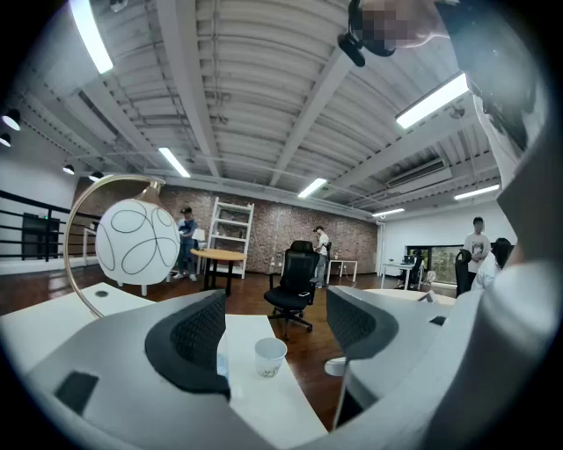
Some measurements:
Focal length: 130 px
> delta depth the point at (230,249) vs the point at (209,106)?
around 7.5 feet
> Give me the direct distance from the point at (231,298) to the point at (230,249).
around 6.4 feet
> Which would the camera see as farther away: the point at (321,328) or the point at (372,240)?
the point at (372,240)
